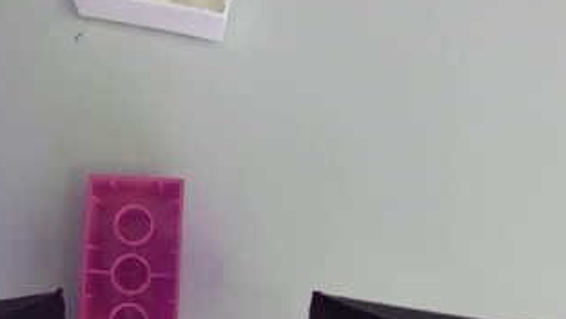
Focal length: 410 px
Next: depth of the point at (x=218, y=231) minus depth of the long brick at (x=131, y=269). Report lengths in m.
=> The point at (x=218, y=231) is 0.030 m farther back.
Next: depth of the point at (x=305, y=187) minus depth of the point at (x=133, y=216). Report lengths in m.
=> The point at (x=305, y=187) is 0.038 m farther back.
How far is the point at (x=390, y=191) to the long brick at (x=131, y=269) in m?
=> 0.109 m or so.
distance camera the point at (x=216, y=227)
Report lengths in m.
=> Around 0.151 m.
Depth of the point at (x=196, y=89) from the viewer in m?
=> It's 0.163 m away.
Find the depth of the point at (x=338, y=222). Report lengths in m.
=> Close to 0.163 m.
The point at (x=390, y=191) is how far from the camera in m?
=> Looks like 0.173 m.
